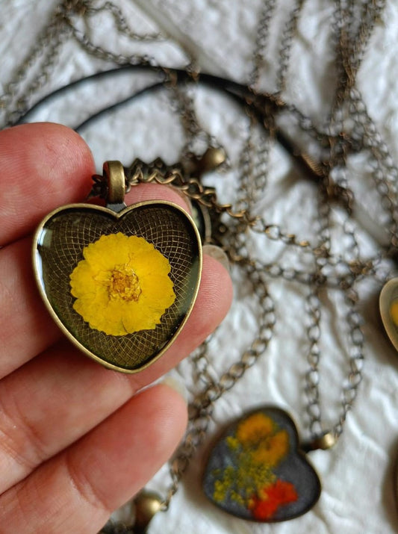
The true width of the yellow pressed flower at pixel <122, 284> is 0.016 m.
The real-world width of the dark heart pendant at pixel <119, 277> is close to 0.027 m.
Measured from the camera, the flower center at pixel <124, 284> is 0.138 m away.
